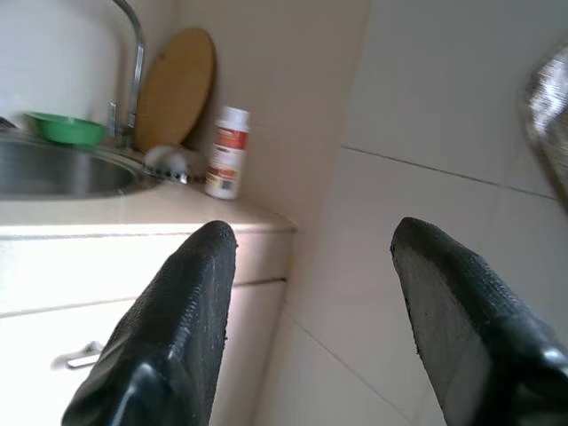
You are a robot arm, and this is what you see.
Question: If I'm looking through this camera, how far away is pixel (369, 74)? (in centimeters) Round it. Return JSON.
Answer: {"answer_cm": 40}

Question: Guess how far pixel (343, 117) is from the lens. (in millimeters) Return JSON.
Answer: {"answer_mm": 428}

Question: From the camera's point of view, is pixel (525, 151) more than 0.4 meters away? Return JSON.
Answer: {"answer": false}

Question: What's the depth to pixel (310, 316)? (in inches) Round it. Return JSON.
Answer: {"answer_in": 18}

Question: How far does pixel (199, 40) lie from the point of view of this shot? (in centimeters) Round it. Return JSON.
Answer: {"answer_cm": 72}

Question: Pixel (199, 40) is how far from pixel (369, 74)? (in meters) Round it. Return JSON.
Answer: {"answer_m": 0.46}

